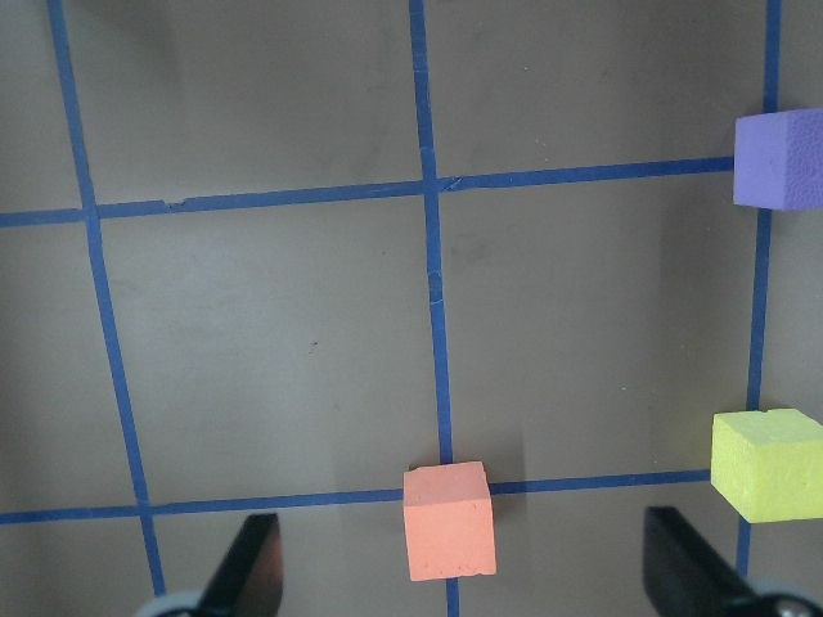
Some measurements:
<question>Advance the TCP 10 centimetres along its approach direction: would it remain short of the block at (446, 500)?
Options: No | Yes</question>
<answer>Yes</answer>
<question>relative position of the purple foam cube wrt fingertips in gripper coords
Options: left by 21 centimetres; up by 14 centimetres; forward by 22 centimetres | right by 21 centimetres; down by 14 centimetres; forward by 22 centimetres | left by 21 centimetres; down by 14 centimetres; forward by 22 centimetres | right by 21 centimetres; up by 14 centimetres; forward by 22 centimetres</question>
<answer>right by 21 centimetres; up by 14 centimetres; forward by 22 centimetres</answer>
